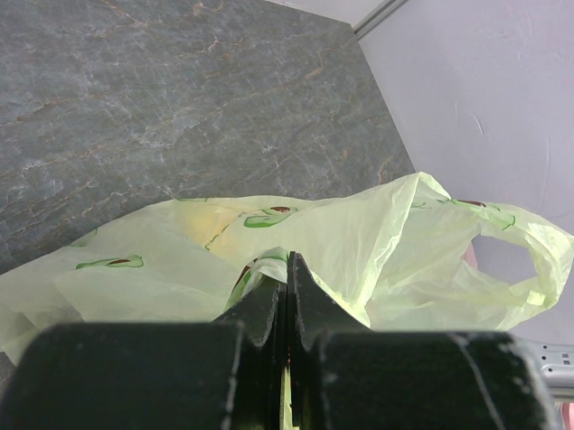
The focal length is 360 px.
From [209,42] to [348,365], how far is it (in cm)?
60.5

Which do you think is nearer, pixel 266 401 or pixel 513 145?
pixel 266 401

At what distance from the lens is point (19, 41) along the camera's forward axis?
370 millimetres

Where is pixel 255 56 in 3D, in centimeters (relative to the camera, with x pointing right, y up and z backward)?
(-5.5, 27.6, -61.5)

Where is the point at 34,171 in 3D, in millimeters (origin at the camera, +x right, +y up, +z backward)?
(-244, 43, -343)

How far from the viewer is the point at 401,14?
86.7cm

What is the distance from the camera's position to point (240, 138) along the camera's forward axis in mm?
534

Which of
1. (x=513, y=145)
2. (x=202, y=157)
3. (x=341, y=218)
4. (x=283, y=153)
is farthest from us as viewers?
(x=513, y=145)

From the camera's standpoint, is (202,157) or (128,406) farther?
(202,157)

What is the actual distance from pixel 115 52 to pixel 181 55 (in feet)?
0.314

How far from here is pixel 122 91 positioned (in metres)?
0.429

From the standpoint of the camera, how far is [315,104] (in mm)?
690

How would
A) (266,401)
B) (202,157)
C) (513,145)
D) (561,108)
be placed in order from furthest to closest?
(513,145) > (561,108) > (202,157) > (266,401)

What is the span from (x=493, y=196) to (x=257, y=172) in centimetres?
60.5

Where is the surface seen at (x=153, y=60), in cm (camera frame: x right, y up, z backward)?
(-17.9, 20.7, -47.2)

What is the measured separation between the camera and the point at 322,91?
0.719 m

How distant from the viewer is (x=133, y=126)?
42.5 centimetres

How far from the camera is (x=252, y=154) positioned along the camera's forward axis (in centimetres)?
53.9

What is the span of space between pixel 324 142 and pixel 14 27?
1.541ft

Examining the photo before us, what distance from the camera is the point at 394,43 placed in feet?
2.932

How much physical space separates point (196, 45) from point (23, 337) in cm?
43.8

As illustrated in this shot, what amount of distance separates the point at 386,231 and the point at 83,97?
14.74 inches

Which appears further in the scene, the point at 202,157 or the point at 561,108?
the point at 561,108
